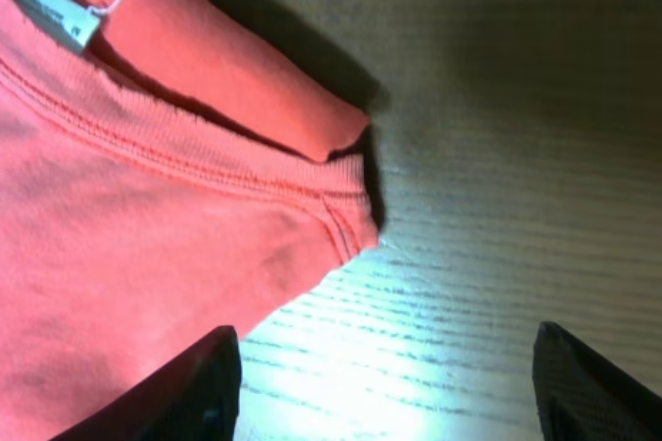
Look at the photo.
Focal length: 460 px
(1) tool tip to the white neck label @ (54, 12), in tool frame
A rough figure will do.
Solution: 0.11 meters left / 0.06 meters up / 0.09 meters forward.
